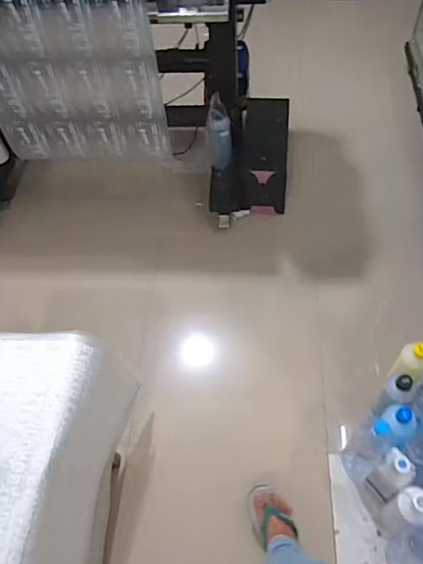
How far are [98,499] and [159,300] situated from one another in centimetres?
69.7

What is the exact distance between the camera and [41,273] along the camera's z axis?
1.815 meters

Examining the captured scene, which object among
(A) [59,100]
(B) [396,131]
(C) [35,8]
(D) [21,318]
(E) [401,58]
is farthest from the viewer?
(E) [401,58]

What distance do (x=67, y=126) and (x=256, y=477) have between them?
1.346 m

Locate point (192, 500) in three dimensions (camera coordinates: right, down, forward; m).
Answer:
(-0.058, 0.663, 1.488)

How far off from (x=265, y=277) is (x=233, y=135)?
0.596 m

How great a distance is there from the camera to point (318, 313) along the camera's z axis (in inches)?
65.02

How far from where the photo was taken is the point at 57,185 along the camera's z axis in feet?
7.249

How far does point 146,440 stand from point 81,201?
122.5 centimetres

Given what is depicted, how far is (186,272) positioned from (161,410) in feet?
1.608

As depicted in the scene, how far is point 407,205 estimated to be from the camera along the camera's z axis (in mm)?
2124

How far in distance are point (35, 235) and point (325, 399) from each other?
4.774ft

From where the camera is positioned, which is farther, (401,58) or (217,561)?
(401,58)

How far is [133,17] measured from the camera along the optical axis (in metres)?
1.364

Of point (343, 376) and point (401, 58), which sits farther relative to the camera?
point (401, 58)

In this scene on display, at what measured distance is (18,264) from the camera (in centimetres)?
192.8

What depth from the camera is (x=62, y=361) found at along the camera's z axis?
3.571 ft

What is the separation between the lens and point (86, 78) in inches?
61.27

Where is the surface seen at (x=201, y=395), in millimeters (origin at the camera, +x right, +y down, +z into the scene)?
(-33, 374, 1602)

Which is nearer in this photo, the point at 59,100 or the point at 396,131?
the point at 59,100

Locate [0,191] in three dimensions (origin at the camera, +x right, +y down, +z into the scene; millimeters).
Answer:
(-909, -390, 2079)

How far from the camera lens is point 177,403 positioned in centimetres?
156.4

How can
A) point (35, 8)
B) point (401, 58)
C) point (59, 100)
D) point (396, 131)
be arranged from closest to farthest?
1. point (35, 8)
2. point (59, 100)
3. point (396, 131)
4. point (401, 58)
